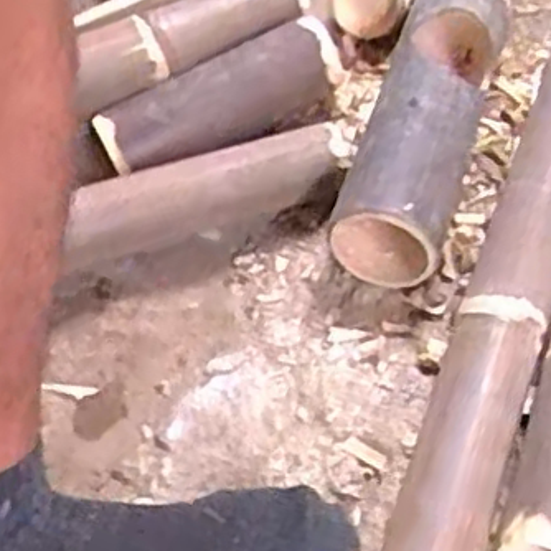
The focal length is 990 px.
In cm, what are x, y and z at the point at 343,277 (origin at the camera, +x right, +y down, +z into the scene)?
(4.7, 0.2, 68.3)

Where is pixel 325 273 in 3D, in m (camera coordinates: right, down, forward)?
(0.035, -0.001, 0.691)

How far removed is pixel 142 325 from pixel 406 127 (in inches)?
8.86

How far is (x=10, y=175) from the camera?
38.0 centimetres

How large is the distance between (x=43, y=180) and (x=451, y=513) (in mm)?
290

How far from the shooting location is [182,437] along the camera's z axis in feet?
2.008

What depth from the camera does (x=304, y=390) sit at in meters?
0.630

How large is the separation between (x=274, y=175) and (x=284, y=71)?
0.086 meters

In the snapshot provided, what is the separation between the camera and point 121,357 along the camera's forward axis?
0.678m

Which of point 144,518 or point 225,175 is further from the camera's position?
point 225,175

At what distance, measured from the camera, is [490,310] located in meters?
0.596

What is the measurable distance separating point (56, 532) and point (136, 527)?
3.7 centimetres

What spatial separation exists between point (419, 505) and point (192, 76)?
350 mm

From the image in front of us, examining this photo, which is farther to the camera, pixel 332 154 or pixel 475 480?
pixel 332 154

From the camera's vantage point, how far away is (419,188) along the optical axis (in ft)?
2.091

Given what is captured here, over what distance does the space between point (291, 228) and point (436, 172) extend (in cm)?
12.9

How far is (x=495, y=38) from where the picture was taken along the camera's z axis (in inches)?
30.01

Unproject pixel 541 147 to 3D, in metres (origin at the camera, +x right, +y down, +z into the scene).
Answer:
(0.189, -0.091, 0.702)

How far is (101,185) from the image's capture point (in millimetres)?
703

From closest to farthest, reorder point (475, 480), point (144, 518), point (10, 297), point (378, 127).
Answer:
1. point (10, 297)
2. point (144, 518)
3. point (475, 480)
4. point (378, 127)

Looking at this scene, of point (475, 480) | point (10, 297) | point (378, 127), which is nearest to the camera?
point (10, 297)

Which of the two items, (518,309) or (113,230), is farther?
(113,230)

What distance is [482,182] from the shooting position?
0.737m
